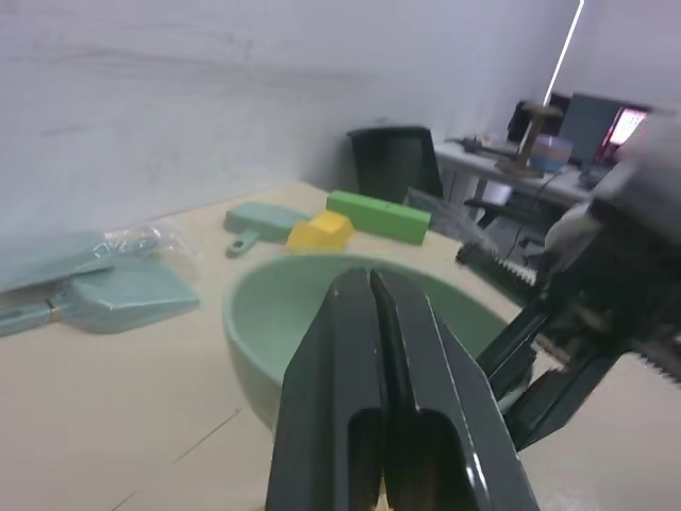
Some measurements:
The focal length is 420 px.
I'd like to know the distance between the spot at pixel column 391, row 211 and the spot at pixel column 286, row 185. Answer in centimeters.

Just about 25cm.

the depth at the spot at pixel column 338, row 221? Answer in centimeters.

The camera is 65cm from the spot at pixel column 338, row 221.

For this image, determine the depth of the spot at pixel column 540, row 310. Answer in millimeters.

Looks like 170mm.

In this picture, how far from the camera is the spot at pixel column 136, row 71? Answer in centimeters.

About 54cm from the camera.

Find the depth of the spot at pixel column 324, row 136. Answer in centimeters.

90cm.

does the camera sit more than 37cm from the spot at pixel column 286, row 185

yes

